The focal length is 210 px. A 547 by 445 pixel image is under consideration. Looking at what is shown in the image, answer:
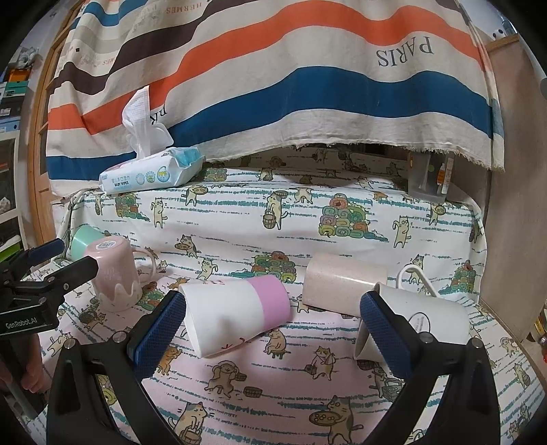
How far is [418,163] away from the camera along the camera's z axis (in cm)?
25.9

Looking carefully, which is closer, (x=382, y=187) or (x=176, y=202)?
(x=176, y=202)

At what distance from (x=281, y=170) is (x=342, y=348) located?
0.324 m

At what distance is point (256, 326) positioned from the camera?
196 mm

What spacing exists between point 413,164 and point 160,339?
371mm

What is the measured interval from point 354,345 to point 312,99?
0.991 feet

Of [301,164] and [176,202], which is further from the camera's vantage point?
[301,164]

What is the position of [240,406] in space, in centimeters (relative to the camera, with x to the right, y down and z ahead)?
(-2.9, 15.1, 13.3)

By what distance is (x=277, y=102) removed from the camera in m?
0.277

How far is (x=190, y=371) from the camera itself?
164 millimetres

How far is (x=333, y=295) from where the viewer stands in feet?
0.821

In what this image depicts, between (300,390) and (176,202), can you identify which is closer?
(300,390)

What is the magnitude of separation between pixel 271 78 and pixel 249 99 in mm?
52

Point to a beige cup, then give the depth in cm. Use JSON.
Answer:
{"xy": [342, 285], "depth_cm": 24.4}

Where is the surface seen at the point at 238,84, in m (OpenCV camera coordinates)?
(-0.059, -0.246, 0.286)

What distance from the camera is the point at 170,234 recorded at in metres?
0.324

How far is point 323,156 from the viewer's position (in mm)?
420

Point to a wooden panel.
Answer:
(513, 205)

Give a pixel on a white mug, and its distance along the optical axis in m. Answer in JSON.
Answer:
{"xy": [420, 322], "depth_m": 0.137}

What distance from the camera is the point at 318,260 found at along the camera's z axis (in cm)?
26.5
